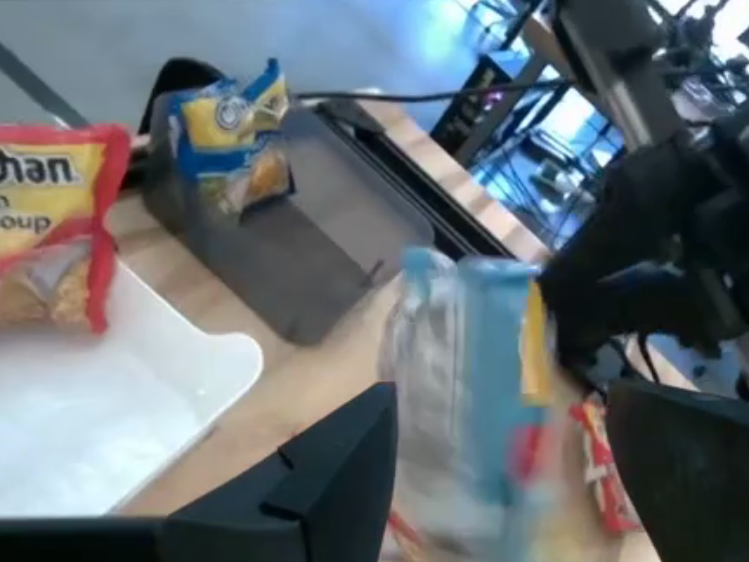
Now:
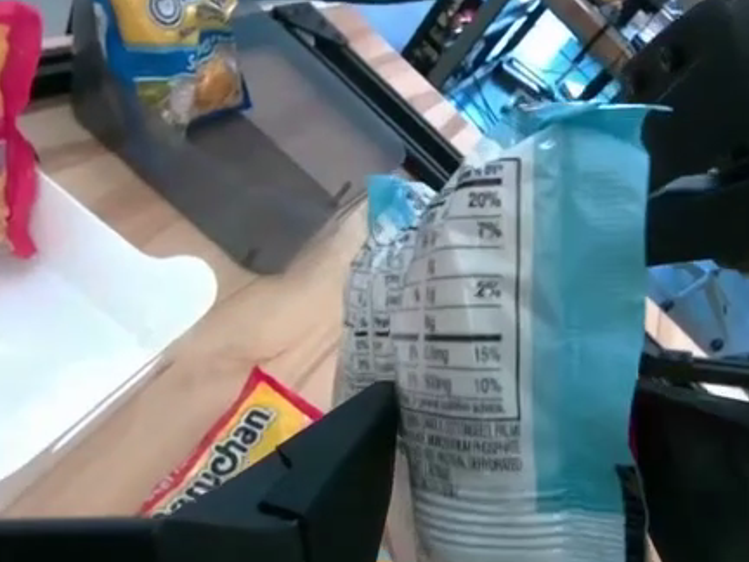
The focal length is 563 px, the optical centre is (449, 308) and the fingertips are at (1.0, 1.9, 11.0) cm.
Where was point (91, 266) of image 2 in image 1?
[153, 340]
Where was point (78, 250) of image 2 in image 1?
[144, 326]
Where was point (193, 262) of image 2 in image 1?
[243, 340]
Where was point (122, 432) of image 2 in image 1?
[172, 494]
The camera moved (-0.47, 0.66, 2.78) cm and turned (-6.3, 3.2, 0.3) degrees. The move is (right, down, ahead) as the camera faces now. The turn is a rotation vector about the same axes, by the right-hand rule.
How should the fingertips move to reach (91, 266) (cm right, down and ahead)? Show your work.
Match in image 1: (153, 340)
Lens distortion: small, but the shift is too small to rely on once the turn is undone
Depth by eye ~ 28.6 cm
Right of the camera ~ -18.4 cm
Down from the camera ~ -2.2 cm
Offset = (right, down, depth) - fingertips = (-18.4, -2.2, 28.6) - (1.0, 1.9, 11.0) = (-19.4, -4.1, 17.6) cm
Is that point where the fingertips would close? no
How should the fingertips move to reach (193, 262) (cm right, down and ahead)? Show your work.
Match in image 1: (243, 340)
Lens distortion: small
With the camera's turn undone = (243, 340) rotated by (6.3, -3.2, -0.3) degrees = (207, 279)
Shift in y = 279 - 262 = 17 px
Pixels from centre = 279 - 308 = -29 px
Depth = (focal length * move down - pixels from centre * move ahead) / shift = (563 * 0.66 - (-29) * 2.78) / 17 = (371.58 - (-80.62)) / 17 = 452.2 / 17 = 26.6 cm
Right of the camera = (x - centre x) * depth / focal length = (193 - 449) * 26.6 / 563 = -12.1 cm
Down from the camera = (y - centre y) * depth / focal length = (262 - 308) * 26.6 / 563 = -2.2 cm
Offset = (right, down, depth) - fingertips = (-12.1, -2.2, 26.6) - (1.0, 1.9, 11.0) = (-13.1, -4.1, 15.6) cm
Is that point where the fingertips would close? no
